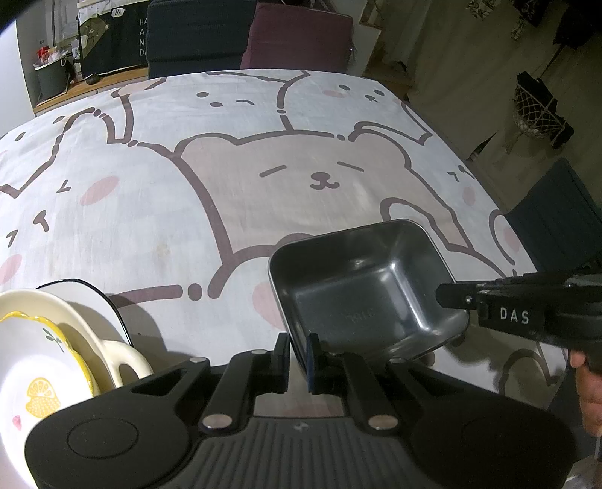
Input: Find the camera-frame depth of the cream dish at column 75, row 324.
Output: 13.0 cm
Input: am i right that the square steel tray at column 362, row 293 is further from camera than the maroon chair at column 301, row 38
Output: no
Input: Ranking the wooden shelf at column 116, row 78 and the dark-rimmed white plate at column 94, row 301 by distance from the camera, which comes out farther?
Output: the wooden shelf
